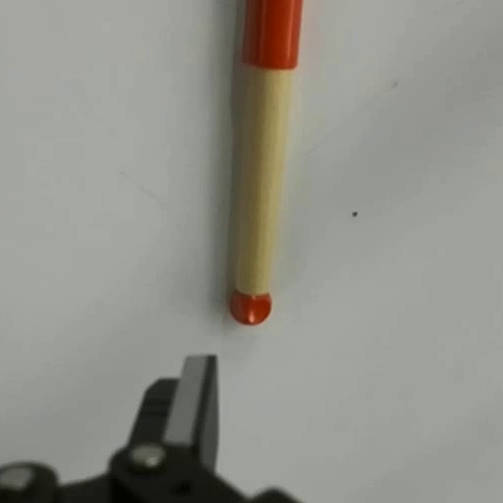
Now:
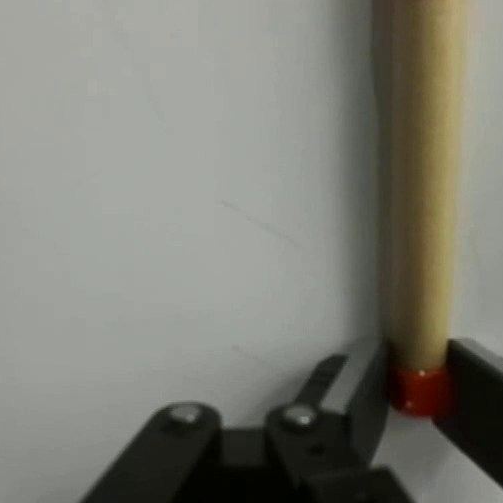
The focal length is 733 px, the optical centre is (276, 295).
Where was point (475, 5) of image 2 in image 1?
[297, 77]
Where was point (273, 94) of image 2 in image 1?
[163, 108]
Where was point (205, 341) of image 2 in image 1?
[97, 260]
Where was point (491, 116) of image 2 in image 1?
[299, 146]
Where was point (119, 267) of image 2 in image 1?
[44, 202]
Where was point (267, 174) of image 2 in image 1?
[152, 158]
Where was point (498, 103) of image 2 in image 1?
[305, 139]
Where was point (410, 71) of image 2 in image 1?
[249, 113]
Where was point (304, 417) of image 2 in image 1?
on the gripper
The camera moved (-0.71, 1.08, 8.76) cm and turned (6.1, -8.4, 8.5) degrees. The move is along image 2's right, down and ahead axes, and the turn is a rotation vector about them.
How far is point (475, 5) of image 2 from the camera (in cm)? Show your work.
Match in image 1: (297, 77)
Lens distortion: small
Without the rotation = (297, 77) rotated by (-6.1, 8.4, -8.5) degrees = (377, 149)
Parallax in y = 149 - 5 = 144 px
Pixels from centre = 149 - 295 = -146 px
Depth = (focal length × move down - pixels from centre × move ahead) / parallax = (733 × 1.08 - (-146) × 8.76) / 144 = (791.64 - (-1278.96)) / 144 = 2070.6 / 144 = 14.4 cm
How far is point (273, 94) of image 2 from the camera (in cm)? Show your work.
Match in image 1: (163, 108)
Lens distortion: small
Without the rotation = (163, 108) rotated by (-6.1, 8.4, -8.5) degrees = (252, 201)
Parallax in y = 201 - 94 = 107 px
Pixels from centre = 201 - 295 = -94 px
Depth = (focal length × move down - pixels from centre × move ahead) / parallax = (733 × 1.08 - (-94) × 8.76) / 107 = (791.64 - (-823.44)) / 107 = 1615.08 / 107 = 15.1 cm
